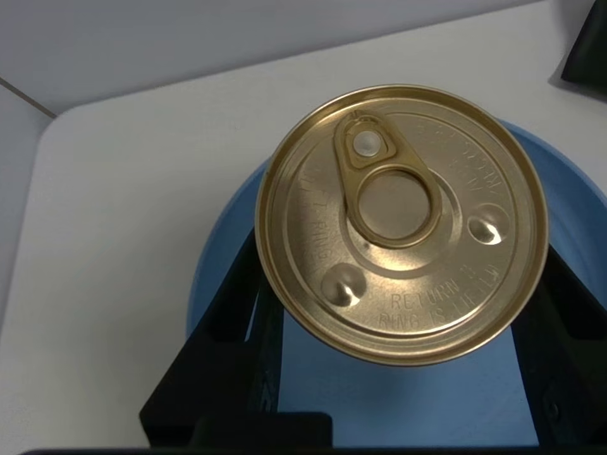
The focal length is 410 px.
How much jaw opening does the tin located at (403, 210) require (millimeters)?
68 mm

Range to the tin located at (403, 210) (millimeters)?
95 mm

